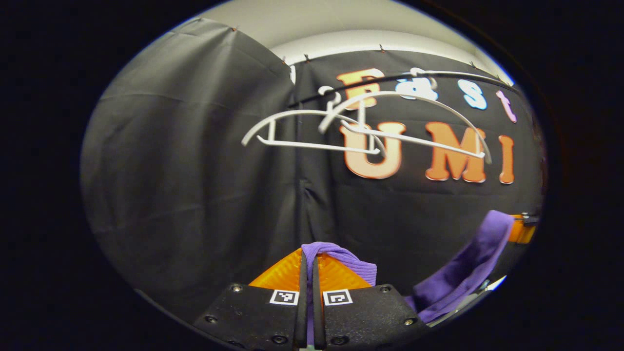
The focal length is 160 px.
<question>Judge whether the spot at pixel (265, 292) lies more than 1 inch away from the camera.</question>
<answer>Yep</answer>
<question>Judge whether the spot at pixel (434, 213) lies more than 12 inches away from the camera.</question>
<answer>Yep</answer>
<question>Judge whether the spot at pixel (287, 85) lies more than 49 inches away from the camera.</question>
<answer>Nope</answer>
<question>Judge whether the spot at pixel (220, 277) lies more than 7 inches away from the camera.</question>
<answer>Yep</answer>
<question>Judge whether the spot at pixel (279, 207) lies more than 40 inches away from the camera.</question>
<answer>Nope</answer>
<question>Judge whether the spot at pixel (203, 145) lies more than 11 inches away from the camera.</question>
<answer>Yep</answer>
